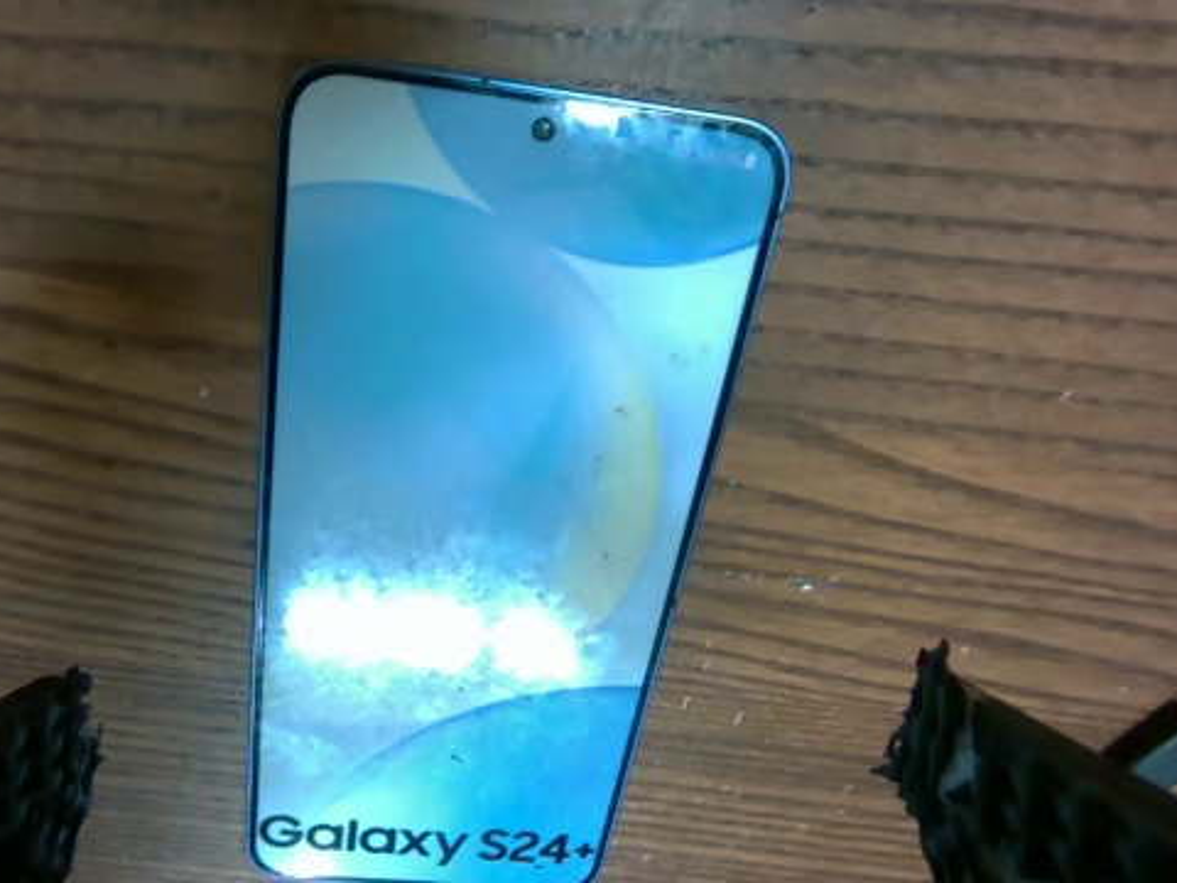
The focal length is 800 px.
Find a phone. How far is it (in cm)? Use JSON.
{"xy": [528, 224], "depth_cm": 11.8}
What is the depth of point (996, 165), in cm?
12.8
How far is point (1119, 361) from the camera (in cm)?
14.2
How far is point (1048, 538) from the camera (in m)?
0.156
